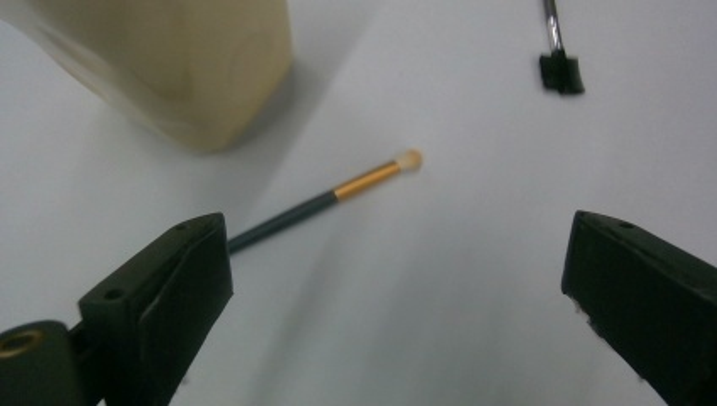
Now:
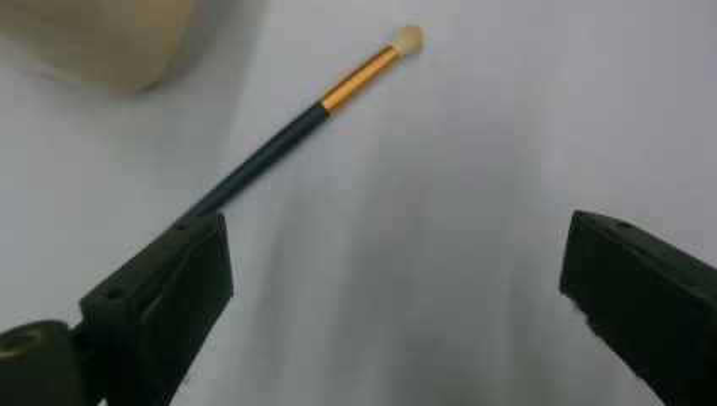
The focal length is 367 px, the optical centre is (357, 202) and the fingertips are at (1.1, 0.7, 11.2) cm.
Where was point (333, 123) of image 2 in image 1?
[340, 207]
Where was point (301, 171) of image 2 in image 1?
[310, 238]
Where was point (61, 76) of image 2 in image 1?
[157, 133]
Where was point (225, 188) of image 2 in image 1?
[247, 237]
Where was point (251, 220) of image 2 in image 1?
[260, 266]
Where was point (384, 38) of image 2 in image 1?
[393, 154]
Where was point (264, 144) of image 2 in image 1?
[284, 211]
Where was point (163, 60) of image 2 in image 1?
[228, 136]
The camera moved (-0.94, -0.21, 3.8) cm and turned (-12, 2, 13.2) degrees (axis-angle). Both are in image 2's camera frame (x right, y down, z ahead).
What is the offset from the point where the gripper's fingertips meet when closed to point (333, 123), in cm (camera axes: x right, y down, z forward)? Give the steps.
In image 1: (340, 207)
Lens distortion: small, but the point shifts too little to triangulate reliably
Estimated depth: about 14.2 cm
Right of the camera = (x - centre x) * depth / focal length = (333 - 357) * 14.2 / 367 = -0.9 cm
Down from the camera = (y - centre y) * depth / focal length = (123 - 202) * 14.2 / 367 = -3.1 cm
From the fingertips = (right, down, depth) - fingertips = (-0.9, -3.1, 14.2) - (1.1, 0.7, 11.2) = (-2.0, -3.8, 3.0) cm
Between the fingers? no
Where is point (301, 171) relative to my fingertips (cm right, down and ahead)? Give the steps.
In image 1: (310, 238)
Lens distortion: small
Corrected for the turn = (310, 238) rotated by (12, -2, -13.2) degrees = (298, 173)
Shift in x = 298 - 301 = -3 px, too small to triangulate
Estimated depth: about 14.0 cm
Right of the camera = (x - centre x) * depth / focal length = (301 - 357) * 14.0 / 367 = -2.1 cm
Down from the camera = (y - centre y) * depth / focal length = (171 - 202) * 14.0 / 367 = -1.2 cm
From the fingertips = (right, down, depth) - fingertips = (-2.1, -1.2, 14.0) - (1.1, 0.7, 11.2) = (-3.2, -1.9, 2.8) cm
Between the fingers? no
